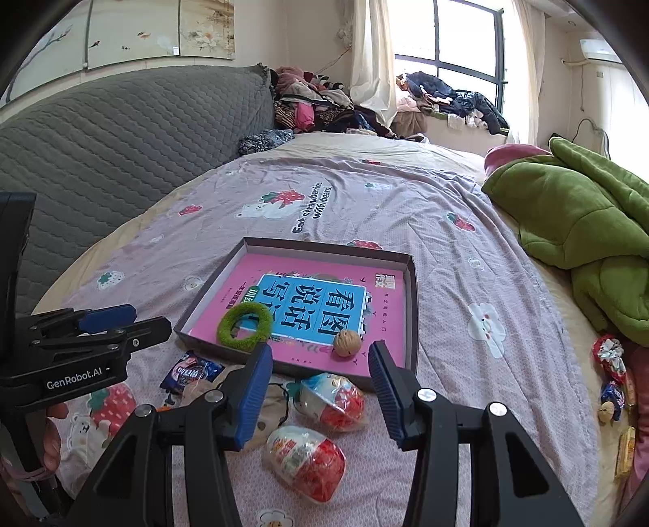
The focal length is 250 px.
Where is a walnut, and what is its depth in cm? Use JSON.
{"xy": [348, 343], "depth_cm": 26.9}
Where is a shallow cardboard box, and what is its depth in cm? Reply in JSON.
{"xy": [412, 307], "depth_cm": 31.7}
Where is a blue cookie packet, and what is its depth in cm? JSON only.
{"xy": [190, 371], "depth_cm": 24.7}
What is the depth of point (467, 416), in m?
0.068
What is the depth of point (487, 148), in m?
1.985
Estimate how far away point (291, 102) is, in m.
1.487
